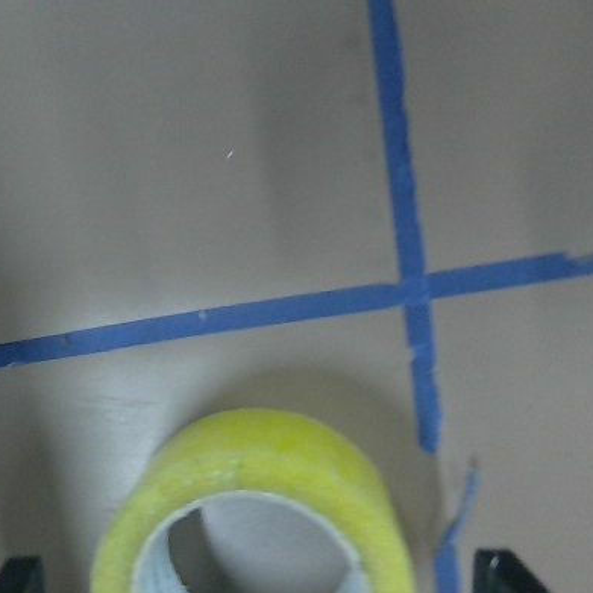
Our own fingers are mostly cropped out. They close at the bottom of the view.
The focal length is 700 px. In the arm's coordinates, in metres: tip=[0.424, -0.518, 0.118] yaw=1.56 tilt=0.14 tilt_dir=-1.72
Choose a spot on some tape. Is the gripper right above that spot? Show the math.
Tape: pixel (281, 458)
Spot straight below the gripper: (270, 471)
Error right in the picture ≈ 0.004 m
Error up in the picture ≈ 0.004 m
Picture right, in the arm's axes = (cos(yaw), sin(yaw)) = (cos(1.56), sin(1.56)) = (0.011, 1.000)
Picture up, in the arm's axes = (-sin(yaw), cos(yaw)) = (-1.000, 0.011)
Move = error right × picture right + error up × picture up = 0.004 × (0.011, 1.000) + 0.004 × (-1.000, 0.011) = (-0.004, 0.004) m
Goal = tip + move = (0.424, -0.518) + (-0.004, 0.004) = (0.420, -0.514) m
Length of the move = √((-0.004)² + 0.004²) = 0.006 m
Lined up (within 0.02 m)? 0.006 < 0.02, so yes
